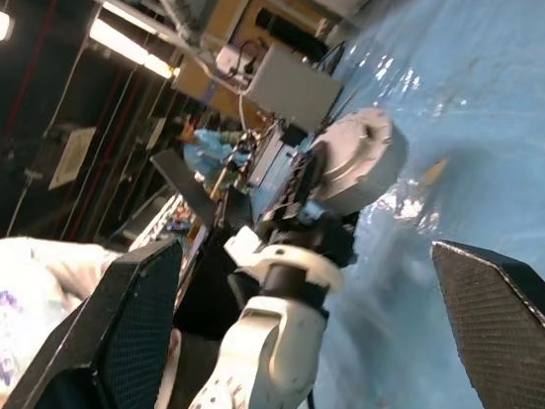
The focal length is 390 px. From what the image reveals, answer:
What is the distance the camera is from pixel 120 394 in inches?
2.50

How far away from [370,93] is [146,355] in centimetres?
60.4

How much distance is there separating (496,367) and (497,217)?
0.19 m

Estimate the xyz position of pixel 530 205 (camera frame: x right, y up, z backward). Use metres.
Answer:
(0.147, -0.001, -0.222)

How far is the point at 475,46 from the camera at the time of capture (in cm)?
37.7

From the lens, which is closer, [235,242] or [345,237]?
[345,237]

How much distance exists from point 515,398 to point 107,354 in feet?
0.23

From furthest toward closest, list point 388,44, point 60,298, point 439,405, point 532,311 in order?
point 60,298, point 388,44, point 439,405, point 532,311

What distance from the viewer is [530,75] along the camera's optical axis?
0.28 metres

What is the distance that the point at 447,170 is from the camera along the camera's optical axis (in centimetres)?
31.4

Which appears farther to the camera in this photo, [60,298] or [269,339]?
[60,298]

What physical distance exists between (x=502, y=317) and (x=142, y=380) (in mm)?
70

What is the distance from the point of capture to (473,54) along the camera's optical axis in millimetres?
373

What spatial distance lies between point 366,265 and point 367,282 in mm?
21

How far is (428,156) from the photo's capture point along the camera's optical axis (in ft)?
1.16

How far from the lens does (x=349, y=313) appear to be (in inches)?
13.55

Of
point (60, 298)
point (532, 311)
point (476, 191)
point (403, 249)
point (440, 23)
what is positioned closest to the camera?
point (532, 311)

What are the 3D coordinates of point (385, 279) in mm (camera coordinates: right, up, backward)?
(93, -62, -319)

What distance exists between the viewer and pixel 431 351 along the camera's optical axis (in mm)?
235

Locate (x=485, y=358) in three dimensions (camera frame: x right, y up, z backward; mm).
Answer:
(44, -32, -80)

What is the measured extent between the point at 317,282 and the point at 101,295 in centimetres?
20.4

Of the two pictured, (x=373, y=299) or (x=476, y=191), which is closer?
(x=476, y=191)

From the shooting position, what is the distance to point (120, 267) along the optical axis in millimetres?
77
